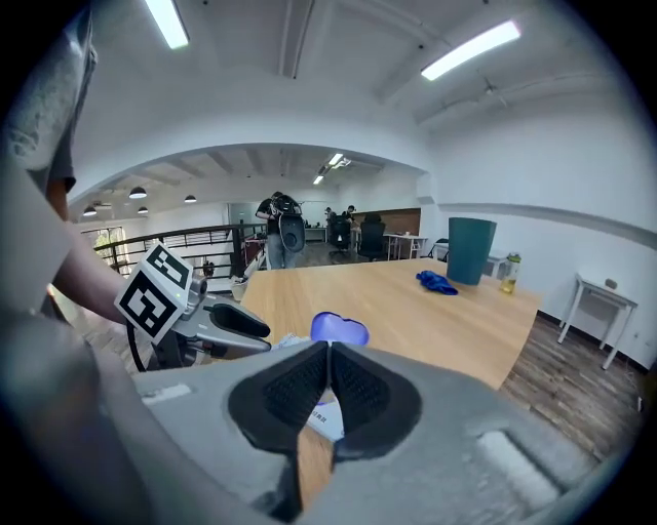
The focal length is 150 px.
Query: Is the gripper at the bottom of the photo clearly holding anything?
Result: No, nothing can clearly be seen held between its jaws.
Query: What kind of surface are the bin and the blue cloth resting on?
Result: A light wooden table
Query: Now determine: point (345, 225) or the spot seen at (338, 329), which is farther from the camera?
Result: point (345, 225)
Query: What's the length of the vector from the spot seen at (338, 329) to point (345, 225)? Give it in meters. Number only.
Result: 4.06
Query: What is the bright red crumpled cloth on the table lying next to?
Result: The crumpled cloth is blue, not red, and it lies next to the dark teal bin.
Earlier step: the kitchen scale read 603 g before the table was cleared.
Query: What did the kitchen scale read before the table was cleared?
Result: 603 g
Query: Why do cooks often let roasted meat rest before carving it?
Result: Resting helps the meat keep more of its juices when it is cut.
